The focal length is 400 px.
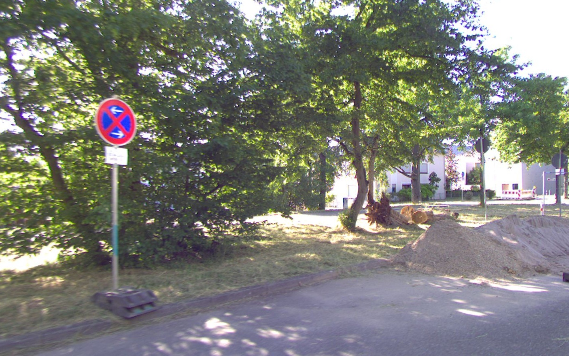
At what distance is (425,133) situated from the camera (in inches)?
563

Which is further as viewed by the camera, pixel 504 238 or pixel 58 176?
pixel 58 176

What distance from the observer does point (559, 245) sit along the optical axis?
29.9ft

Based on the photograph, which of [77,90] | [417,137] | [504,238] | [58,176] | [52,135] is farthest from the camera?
[417,137]

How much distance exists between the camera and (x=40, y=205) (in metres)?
7.83

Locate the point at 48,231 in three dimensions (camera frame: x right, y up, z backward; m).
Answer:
(-4.27, -0.93, -7.31)

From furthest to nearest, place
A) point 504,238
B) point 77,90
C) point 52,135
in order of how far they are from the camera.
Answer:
point 504,238 → point 77,90 → point 52,135

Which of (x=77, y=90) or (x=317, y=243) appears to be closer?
(x=77, y=90)

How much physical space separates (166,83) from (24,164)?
341cm

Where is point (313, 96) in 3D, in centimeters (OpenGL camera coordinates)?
(75, 202, -1036)

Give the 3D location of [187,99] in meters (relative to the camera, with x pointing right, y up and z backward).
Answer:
(-1.88, 1.48, -7.85)

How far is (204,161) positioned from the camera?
8.35 meters

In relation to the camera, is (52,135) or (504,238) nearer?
(52,135)

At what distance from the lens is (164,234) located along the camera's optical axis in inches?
295

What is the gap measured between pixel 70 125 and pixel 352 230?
9.28 metres

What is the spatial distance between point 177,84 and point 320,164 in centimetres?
2673

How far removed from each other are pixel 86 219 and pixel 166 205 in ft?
6.40

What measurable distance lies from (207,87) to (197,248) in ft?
13.1

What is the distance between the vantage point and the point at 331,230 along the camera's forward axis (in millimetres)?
12990

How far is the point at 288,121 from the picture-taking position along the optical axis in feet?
30.8

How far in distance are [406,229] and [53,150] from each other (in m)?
10.1

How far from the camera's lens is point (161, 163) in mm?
7016

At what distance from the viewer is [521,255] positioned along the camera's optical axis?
749cm
